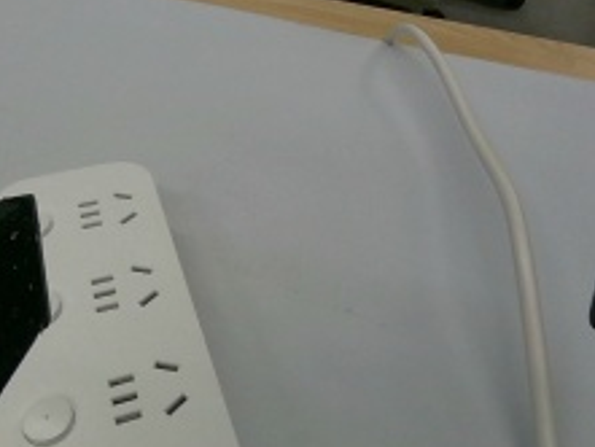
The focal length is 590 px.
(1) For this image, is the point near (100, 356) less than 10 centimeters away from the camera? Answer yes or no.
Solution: no
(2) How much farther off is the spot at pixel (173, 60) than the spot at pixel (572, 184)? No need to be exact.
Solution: 7 centimeters
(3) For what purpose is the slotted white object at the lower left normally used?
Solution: Supplying power to several electrical devices.
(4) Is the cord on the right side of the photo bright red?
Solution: No, it is white.
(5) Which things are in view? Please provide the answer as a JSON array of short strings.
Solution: ["white power strip", "white cable", "grey surface", "light wooden edge", "black object at the left edge"]
